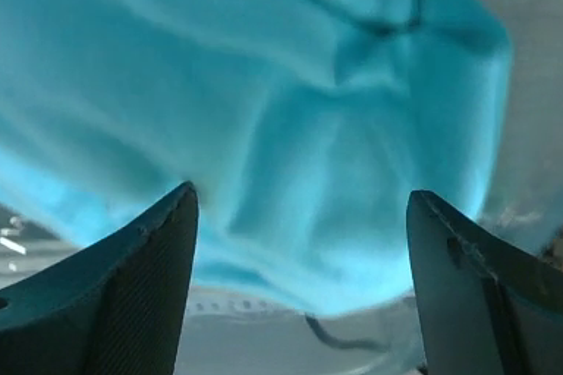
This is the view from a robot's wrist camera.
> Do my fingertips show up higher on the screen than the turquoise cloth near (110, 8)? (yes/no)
No.
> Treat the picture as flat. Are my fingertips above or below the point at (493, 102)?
In the picture, the fingertips are below the point at (493, 102).
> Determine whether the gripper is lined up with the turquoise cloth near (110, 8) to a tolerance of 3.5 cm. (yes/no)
no
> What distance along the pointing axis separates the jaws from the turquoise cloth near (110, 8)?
The turquoise cloth near (110, 8): 3.0 cm.
